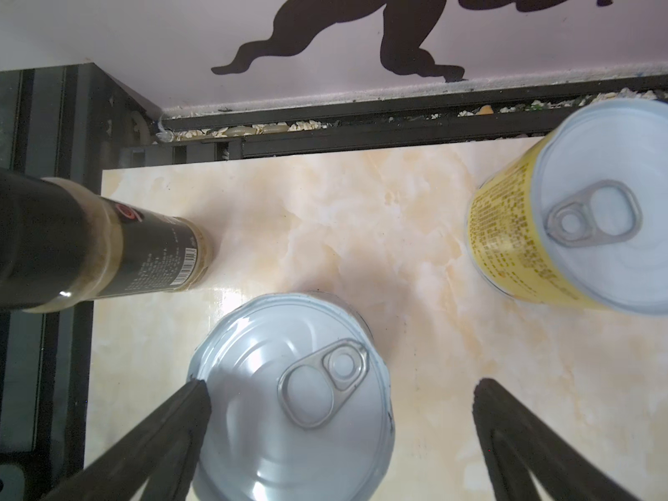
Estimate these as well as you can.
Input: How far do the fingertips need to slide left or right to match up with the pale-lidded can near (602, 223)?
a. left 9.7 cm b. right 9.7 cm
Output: b. right 9.7 cm
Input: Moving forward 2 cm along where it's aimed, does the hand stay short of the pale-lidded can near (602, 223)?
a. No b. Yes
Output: b. Yes
